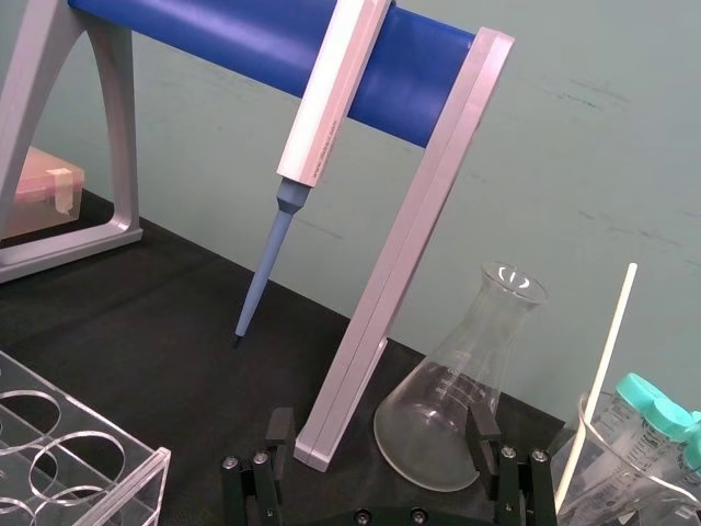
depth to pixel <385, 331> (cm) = 26.0
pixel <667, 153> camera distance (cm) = 51.8
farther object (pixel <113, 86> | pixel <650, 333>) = pixel <650, 333>
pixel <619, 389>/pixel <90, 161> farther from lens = pixel <90, 161>
